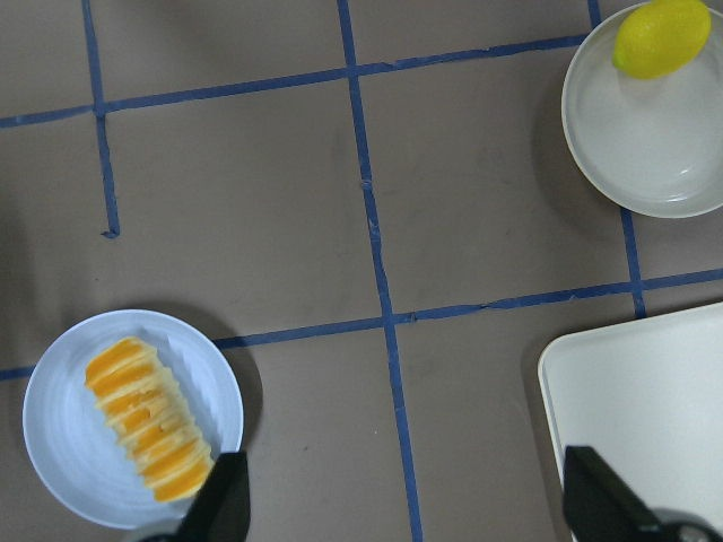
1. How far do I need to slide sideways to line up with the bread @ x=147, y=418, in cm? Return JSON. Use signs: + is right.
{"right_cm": -20.0}
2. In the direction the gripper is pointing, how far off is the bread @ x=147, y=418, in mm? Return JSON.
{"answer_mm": 283}
